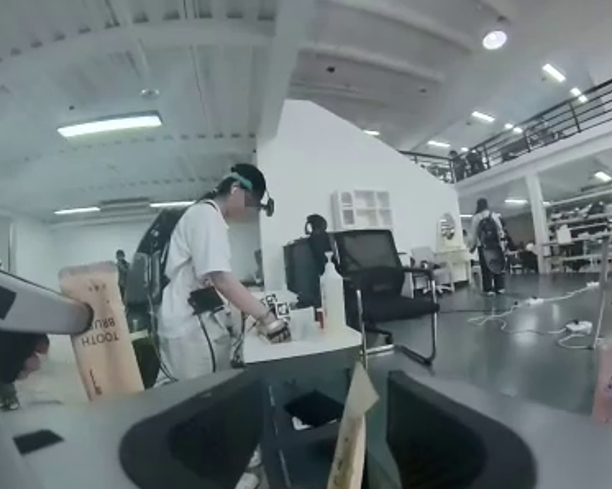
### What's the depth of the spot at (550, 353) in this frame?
Around 1.10 metres

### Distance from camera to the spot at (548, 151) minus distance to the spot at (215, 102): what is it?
Around 0.93 metres

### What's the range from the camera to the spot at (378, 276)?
Around 1.75 metres

